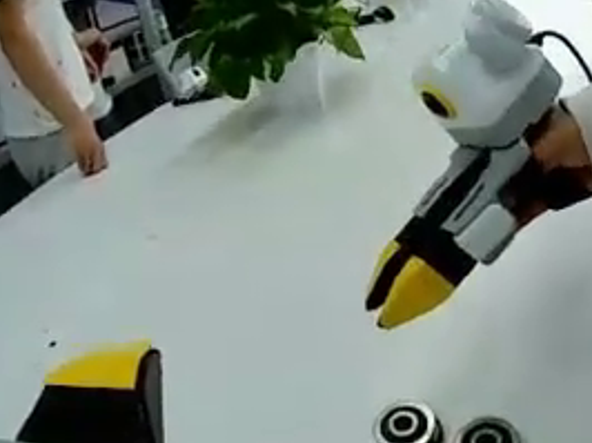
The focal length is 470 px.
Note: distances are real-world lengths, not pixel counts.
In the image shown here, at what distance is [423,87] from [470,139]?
0.047m

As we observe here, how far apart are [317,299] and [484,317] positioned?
0.519 feet

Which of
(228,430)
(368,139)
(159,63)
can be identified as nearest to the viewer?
(228,430)

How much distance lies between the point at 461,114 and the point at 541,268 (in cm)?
19.9

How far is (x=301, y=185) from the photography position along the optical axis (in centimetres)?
64.6

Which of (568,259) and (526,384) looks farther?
(568,259)

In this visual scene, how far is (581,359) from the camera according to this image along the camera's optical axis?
0.284 meters

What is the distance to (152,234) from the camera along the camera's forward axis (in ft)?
2.169

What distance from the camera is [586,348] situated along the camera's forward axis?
0.949ft

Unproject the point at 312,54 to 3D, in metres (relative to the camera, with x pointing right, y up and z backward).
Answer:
(0.024, 0.321, -0.873)

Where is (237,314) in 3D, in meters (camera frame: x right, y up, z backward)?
(-0.062, -0.093, -0.464)

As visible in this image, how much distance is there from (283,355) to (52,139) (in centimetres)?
97.6

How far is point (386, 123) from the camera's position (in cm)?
74.1

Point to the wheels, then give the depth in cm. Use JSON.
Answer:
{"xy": [408, 430], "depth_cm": 27.7}

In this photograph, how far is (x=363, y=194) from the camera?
57.7cm

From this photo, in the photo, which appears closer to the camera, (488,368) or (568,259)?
(488,368)

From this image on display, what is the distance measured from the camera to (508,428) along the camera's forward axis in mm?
250

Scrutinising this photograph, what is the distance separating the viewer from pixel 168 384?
40.9 centimetres
